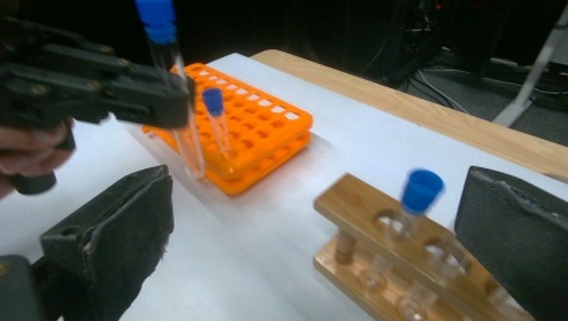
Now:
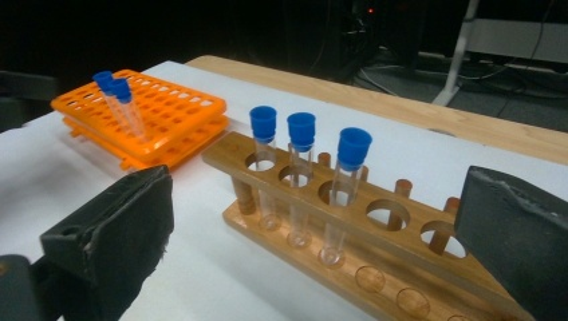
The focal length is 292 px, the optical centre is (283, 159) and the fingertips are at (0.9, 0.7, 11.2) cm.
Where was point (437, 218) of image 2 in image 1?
out of view
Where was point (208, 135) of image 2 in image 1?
[289, 152]
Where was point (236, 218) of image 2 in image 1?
[327, 264]
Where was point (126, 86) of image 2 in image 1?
[220, 97]
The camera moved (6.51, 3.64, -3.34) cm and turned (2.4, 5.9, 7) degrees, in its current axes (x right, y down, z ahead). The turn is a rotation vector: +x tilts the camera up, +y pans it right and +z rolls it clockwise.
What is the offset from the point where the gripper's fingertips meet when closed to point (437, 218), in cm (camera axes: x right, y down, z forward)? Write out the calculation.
In image 1: out of view, so can't triangulate
Depth by eye ~ 15.1 cm
Right of the camera = (x - centre x) * depth / focal length = (437 - 283) * 15.1 / 292 = 8.0 cm
Down from the camera = (y - centre y) * depth / focal length = (218 - 159) * 15.1 / 292 = 3.1 cm
Offset = (right, down, depth) - fingertips = (8.0, 3.1, 15.1) - (0.9, 0.7, 11.2) = (7.1, 2.4, 3.9) cm
Between the fingers? no
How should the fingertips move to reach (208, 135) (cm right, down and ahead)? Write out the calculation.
In image 1: (289, 152)
Lens distortion: small
Without the rotation = (289, 152) rotated by (-2.4, -5.9, -7) degrees = (259, 165)
Disparity in x = 259 - 208 = 51 px
Pixels from centre = 259 - 283 = -24 px
Depth = (focal length * move right - pixels from centre * move ahead) / disparity = (292 * 6.51 - (-24) * (-3.34)) / 51 = (1900.92 - 80.16) / 51 = 1820.76 / 51 = 35.7 cm
Right of the camera = (x - centre x) * depth / focal length = (208 - 283) * 35.7 / 292 = -9.2 cm
Down from the camera = (y - centre y) * depth / focal length = (135 - 159) * 35.7 / 292 = -2.9 cm
Offset = (right, down, depth) - fingertips = (-9.2, -2.9, 35.7) - (0.9, 0.7, 11.2) = (-10.1, -3.6, 24.5) cm
Between the fingers? no
